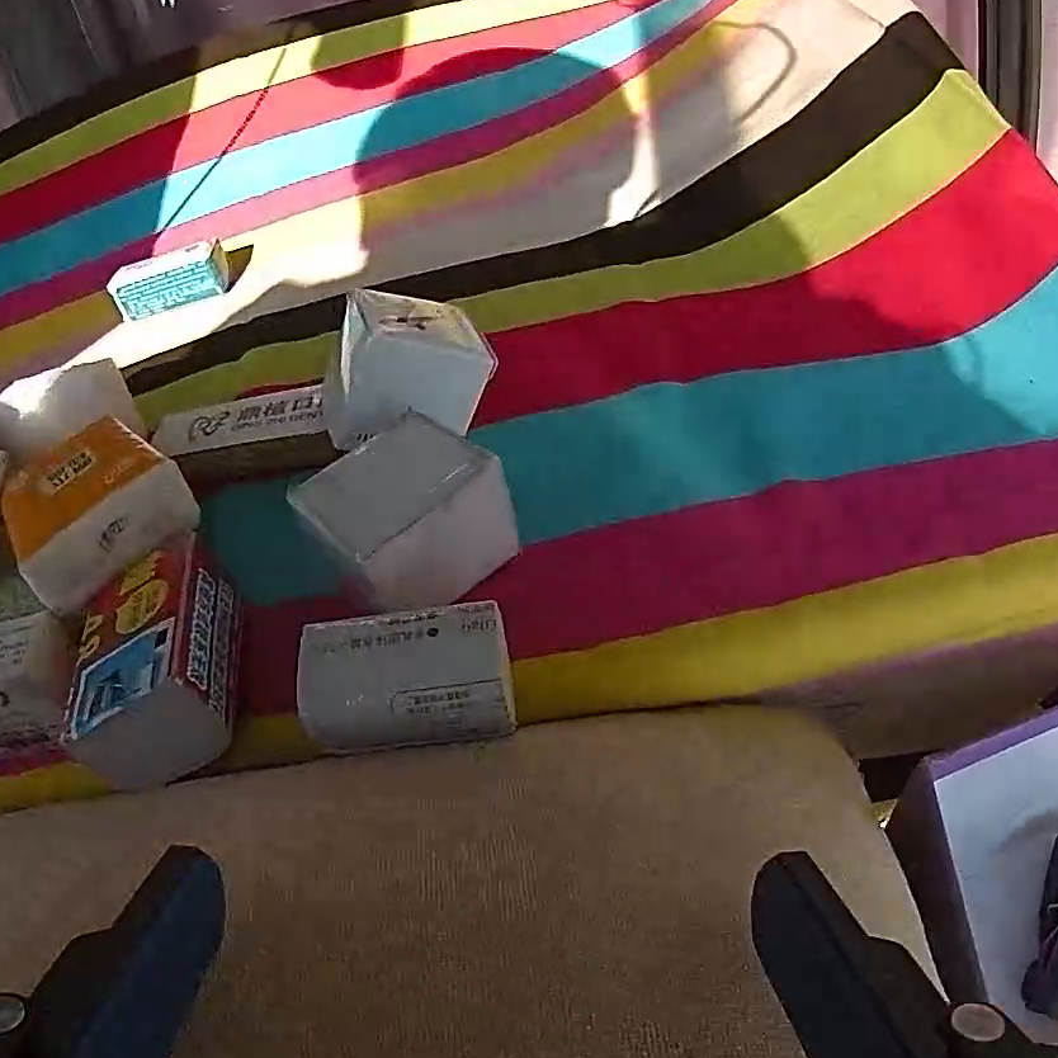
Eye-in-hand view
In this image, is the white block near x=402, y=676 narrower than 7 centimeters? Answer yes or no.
yes

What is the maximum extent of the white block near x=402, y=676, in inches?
1.8

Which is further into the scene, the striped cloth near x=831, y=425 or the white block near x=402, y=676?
striped cloth

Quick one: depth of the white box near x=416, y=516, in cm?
17.8

